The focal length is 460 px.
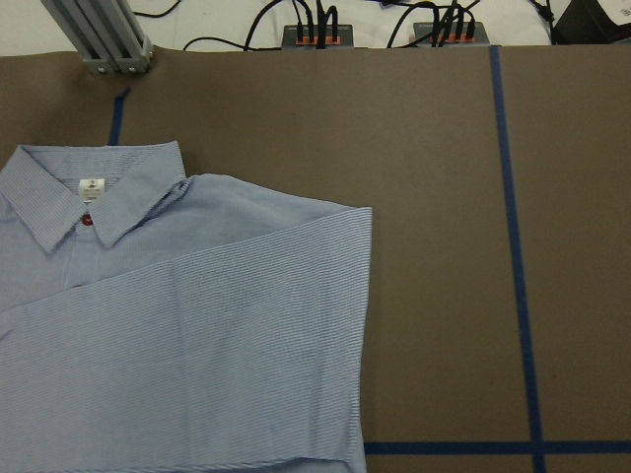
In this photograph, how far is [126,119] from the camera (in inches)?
18.81

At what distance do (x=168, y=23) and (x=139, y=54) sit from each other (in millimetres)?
210

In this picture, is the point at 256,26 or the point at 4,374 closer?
the point at 4,374

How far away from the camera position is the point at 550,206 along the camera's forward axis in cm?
44.0

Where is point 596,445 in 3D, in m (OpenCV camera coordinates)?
(0.233, 0.175, 0.377)

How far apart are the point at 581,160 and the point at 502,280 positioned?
15.3cm

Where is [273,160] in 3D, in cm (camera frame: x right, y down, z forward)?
(-4.4, -7.6, 46.1)

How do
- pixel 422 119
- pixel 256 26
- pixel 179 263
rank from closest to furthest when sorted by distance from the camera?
pixel 179 263
pixel 422 119
pixel 256 26

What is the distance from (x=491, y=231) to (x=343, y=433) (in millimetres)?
228

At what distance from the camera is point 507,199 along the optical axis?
443 mm

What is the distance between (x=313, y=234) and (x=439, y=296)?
0.426 feet

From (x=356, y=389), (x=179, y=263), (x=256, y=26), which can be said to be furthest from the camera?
(x=256, y=26)

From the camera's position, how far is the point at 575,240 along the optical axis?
42.9 centimetres

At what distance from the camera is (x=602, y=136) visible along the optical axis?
0.46 metres

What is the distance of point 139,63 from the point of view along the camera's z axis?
476mm

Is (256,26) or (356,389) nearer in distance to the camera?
(356,389)

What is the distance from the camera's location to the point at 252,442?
369mm

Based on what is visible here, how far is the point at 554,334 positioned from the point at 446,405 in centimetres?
11.7

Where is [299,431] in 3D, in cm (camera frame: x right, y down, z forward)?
(-1.4, 16.0, 37.2)

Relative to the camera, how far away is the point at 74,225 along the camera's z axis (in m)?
0.44

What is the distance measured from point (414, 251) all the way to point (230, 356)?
7.60 inches

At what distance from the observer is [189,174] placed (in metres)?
0.46
